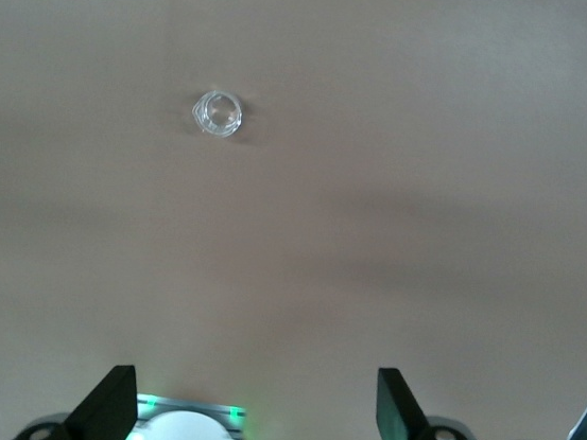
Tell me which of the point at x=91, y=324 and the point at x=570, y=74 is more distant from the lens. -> point at x=91, y=324
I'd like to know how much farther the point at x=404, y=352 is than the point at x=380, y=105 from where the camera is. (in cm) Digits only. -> 13.7
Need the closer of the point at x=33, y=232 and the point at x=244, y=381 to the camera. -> point at x=33, y=232
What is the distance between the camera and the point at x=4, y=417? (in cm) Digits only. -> 64.5
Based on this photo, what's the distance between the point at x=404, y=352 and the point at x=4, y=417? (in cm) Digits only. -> 65.1
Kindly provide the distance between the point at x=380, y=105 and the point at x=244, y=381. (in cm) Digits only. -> 45.9
